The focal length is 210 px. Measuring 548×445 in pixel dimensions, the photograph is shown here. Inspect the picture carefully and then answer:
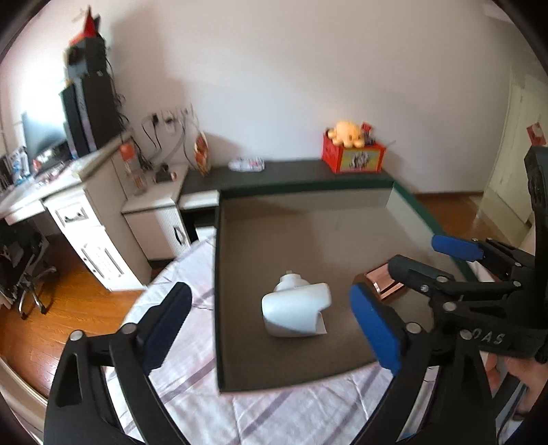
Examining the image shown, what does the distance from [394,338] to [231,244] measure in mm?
220

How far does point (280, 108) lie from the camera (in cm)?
101.2

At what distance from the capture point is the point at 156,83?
2.576 ft

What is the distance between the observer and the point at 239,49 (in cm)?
76.7

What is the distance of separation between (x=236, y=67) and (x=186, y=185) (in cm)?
66.0

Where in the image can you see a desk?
(79, 205)

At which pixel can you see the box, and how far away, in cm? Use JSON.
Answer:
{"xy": [240, 342], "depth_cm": 17.0}

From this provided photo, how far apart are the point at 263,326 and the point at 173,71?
1.153 metres

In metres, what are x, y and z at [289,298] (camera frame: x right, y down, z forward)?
(0.016, 0.056, 0.155)

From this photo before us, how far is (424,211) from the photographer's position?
0.238 metres

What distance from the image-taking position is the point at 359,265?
0.237 metres

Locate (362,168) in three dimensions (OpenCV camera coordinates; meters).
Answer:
(0.531, -0.324, 1.090)

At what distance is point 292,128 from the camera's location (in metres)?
1.097

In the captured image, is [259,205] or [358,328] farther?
[259,205]

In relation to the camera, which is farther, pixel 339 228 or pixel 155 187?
pixel 155 187

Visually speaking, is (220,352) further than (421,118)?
No

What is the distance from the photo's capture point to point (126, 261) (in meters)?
0.826

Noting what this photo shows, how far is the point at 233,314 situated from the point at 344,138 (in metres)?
1.041

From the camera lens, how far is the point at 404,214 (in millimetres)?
282

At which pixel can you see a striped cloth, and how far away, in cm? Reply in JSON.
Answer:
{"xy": [192, 387], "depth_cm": 13.6}
